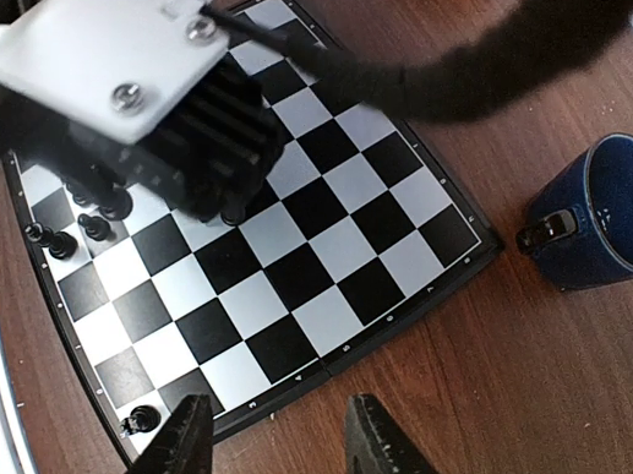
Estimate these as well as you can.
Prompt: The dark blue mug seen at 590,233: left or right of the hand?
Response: Pretty sure it's right.

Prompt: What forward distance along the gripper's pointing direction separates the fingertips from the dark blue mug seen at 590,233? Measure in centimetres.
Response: Still 9.5cm.

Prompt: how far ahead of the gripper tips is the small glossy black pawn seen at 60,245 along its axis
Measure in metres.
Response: 0.153m.

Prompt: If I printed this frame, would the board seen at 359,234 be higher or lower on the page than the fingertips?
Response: The board seen at 359,234 is higher in the frame.

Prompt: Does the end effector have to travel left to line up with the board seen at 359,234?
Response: No.

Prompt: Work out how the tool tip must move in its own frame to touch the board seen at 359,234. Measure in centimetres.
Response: It's 5.2cm to the right, 3.8cm down and 16.1cm forward in the gripper's frame.

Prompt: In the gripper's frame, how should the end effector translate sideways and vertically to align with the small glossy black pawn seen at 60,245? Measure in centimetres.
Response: Move 14.2cm to the left and 4.5cm down.

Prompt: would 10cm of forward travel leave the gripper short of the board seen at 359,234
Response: Yes.

